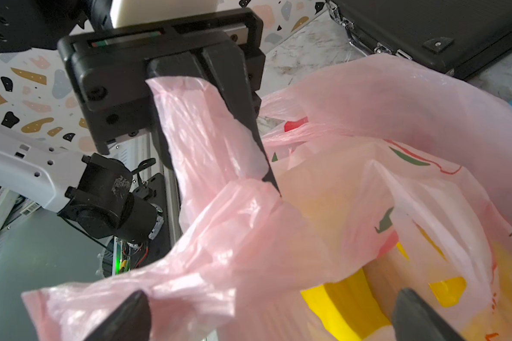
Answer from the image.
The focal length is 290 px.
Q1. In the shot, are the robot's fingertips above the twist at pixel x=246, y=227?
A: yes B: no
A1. B: no

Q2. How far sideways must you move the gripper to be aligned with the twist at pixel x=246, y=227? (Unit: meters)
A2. left: 0.009 m

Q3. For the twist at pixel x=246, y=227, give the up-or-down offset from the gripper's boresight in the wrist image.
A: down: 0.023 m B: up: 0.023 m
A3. B: up: 0.023 m

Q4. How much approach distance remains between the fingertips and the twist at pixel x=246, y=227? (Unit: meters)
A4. 0.008 m

